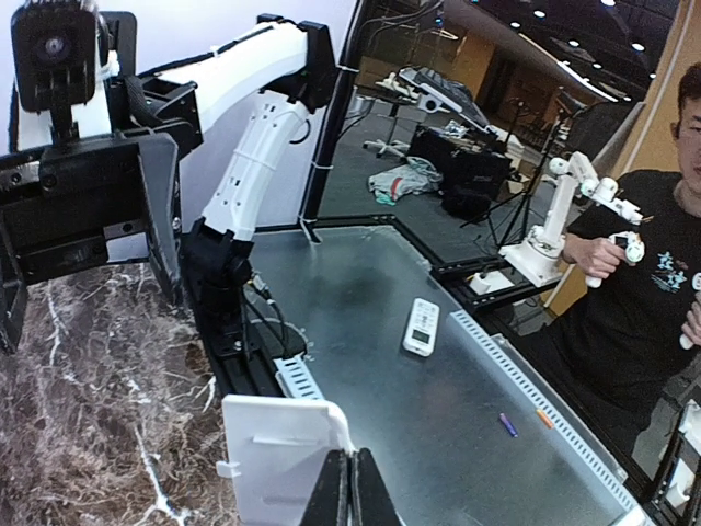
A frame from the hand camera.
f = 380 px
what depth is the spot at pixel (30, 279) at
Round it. About 16 centimeters
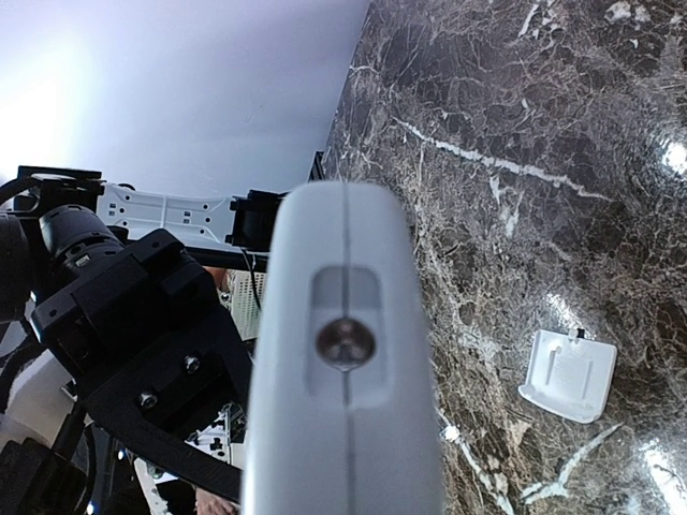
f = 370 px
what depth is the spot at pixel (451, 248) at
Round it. About 25 centimeters
